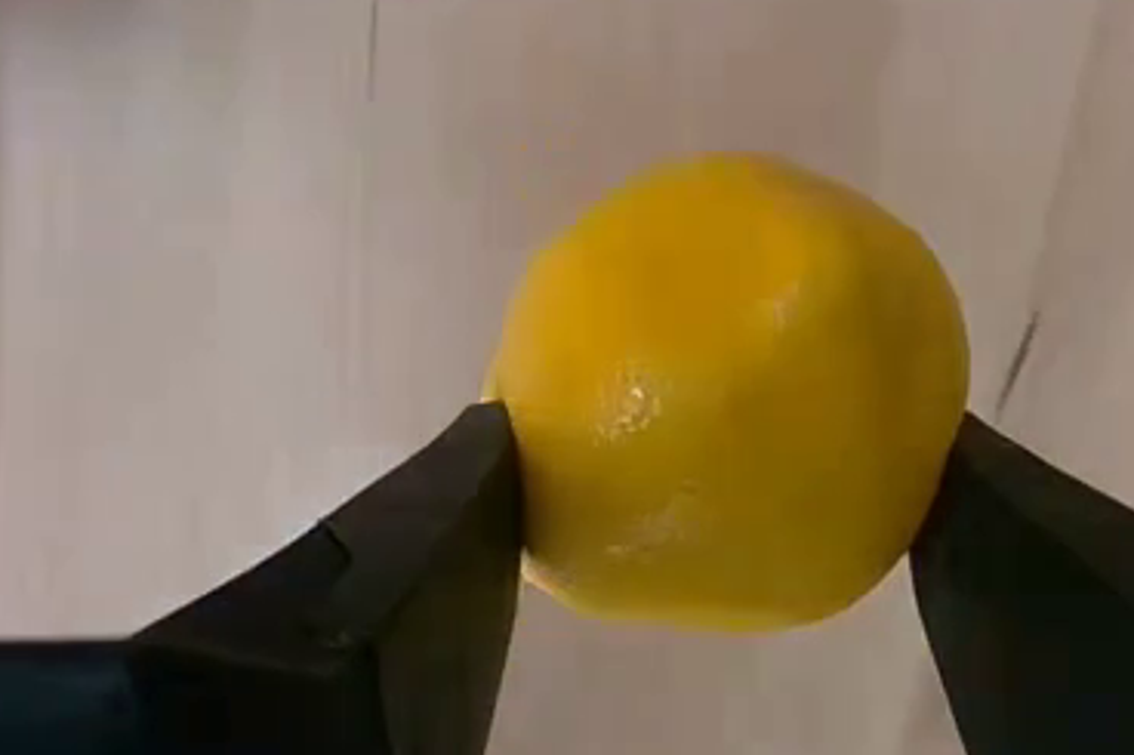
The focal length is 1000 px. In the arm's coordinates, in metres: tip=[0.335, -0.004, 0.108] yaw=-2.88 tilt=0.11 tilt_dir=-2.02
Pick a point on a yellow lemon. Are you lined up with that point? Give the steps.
Yellow lemon: at (725, 392)
Spot straight below the gripper: (727, 445)
Offset right in the picture ≈ -0.003 m
Offset up in the picture ≈ 0.014 m
Picture right, in the arm's axes = (cos(yaw), sin(yaw)) = (cos(-2.88), sin(-2.88)) = (-0.966, -0.259)
Picture up, in the arm's axes = (-sin(yaw), cos(yaw)) = (0.259, -0.966)
Move = offset right × picture right + offset up × picture up = -0.003 × (-0.966, -0.259) + 0.014 × (0.259, -0.966) = (0.007, -0.013) m
Goal = tip + move = (0.335, -0.004) + (0.007, -0.013) = (0.342, -0.017) m
Distance to move = √(0.007² + (-0.013)²) = 0.015 m
Lined up (within 0.02 m)? 0.015 < 0.02, so yes
